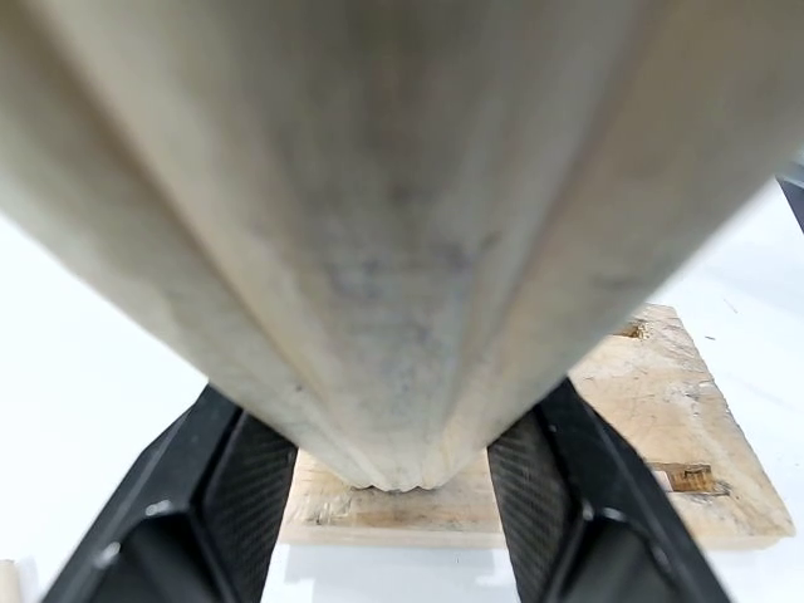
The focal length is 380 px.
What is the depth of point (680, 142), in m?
0.032
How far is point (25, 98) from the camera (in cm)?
2.8
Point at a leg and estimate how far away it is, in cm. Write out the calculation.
Pixel: (377, 251)
Opposite edges: (42, 244), (701, 244)
Apparent span = 701 − 42 = 659 px
True span ≈ 6.5 cm
Distance = focal length × true span / apparent span = 380 × 6.5 / 659 = 3.7 cm
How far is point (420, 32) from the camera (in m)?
0.026
